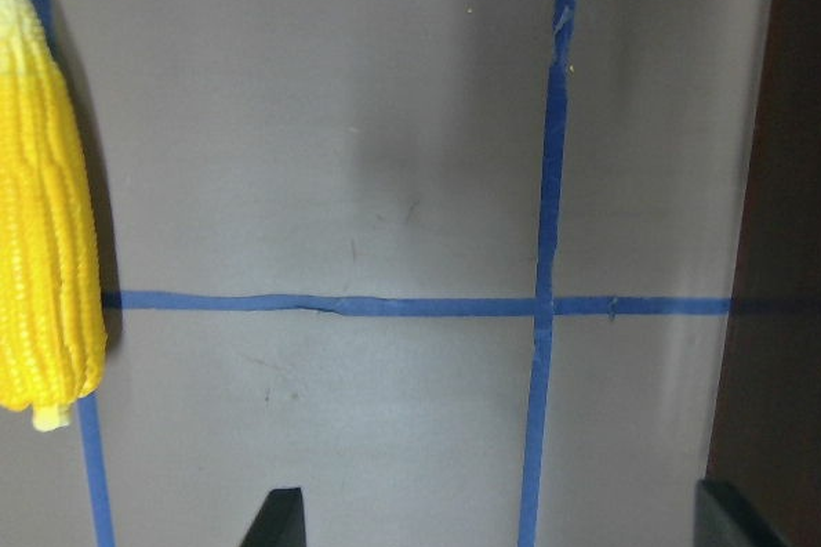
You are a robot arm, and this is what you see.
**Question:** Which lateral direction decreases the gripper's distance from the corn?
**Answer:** left

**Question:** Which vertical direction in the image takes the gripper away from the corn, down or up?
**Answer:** down

